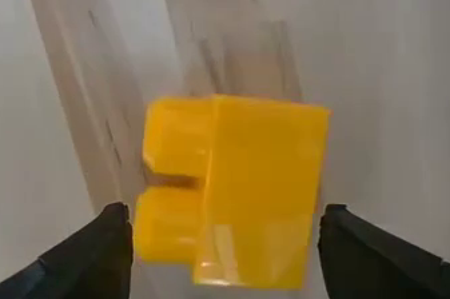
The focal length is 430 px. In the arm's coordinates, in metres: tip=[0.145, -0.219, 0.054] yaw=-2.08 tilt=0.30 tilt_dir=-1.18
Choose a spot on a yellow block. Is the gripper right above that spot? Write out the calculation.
Yellow block: at (233, 190)
Where the gripper would land: (203, 198)
Error right in the image: about 0.009 m
Error up in the image: about 0.002 m
Image right, in the arm's axes = (cos(yaw), sin(yaw)) = (cos(-2.08), sin(-2.08)) = (-0.487, -0.873)
Image up, in the arm's axes = (-sin(yaw), cos(yaw)) = (0.873, -0.487)
Move = error right * image right + error up * image up = 0.009 * (-0.487, -0.873) + 0.002 * (0.873, -0.487) = (-0.003, -0.009) m
Goal = tip + move = (0.145, -0.219) + (-0.003, -0.009) = (0.142, -0.228) m
Length of the move = sqrt((-0.003)^2 + (-0.009)^2) = 0.009 m
Lined up (within 0.02 m)? 0.009 < 0.02, so yes
